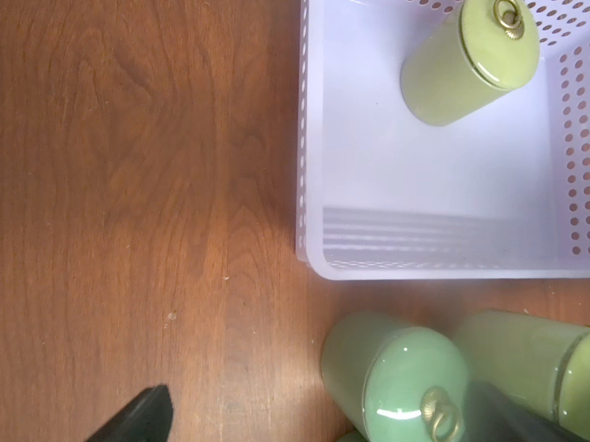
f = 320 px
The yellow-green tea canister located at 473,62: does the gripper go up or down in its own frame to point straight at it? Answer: Shift up.
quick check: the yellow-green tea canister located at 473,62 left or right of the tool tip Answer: Right, that's it.
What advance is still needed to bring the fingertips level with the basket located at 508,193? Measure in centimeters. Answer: About 25.6 centimeters, forward only.
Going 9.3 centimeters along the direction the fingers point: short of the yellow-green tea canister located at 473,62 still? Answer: Yes
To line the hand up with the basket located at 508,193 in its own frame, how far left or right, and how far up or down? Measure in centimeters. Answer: The gripper should go 20.5 centimeters to the right and 5.1 centimeters down.
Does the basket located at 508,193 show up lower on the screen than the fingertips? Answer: No.
